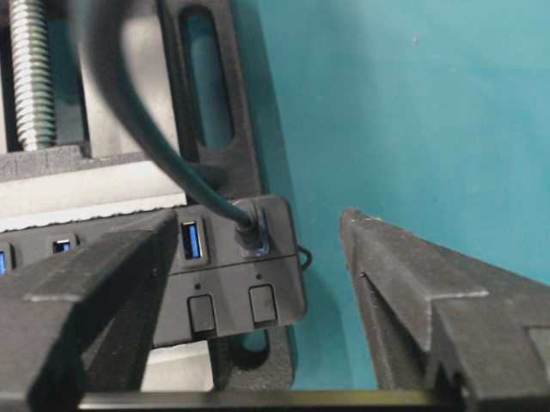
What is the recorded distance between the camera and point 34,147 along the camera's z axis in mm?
198

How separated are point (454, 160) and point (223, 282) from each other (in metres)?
0.135

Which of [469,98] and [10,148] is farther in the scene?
[469,98]

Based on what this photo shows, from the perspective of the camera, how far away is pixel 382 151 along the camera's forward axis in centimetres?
25.5

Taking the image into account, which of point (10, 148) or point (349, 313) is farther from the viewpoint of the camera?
point (349, 313)

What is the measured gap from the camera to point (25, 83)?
0.666ft

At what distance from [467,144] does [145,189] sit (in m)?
0.156

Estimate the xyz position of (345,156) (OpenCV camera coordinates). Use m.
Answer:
(0.034, -0.023, 0.253)

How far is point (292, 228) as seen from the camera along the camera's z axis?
18.9 centimetres

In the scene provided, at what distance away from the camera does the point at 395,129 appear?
0.846ft

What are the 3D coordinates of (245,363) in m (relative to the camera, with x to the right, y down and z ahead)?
(-0.012, 0.066, 0.225)

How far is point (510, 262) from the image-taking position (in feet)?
0.817

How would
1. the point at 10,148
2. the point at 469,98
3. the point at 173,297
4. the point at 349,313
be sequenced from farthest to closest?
1. the point at 469,98
2. the point at 349,313
3. the point at 10,148
4. the point at 173,297

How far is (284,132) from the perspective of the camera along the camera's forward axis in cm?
25.3

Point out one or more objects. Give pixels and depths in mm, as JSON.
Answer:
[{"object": "USB", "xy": [253, 233], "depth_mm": 164}]

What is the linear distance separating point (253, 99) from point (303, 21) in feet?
0.160

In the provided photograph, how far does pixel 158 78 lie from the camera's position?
22.3cm

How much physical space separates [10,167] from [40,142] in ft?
0.048
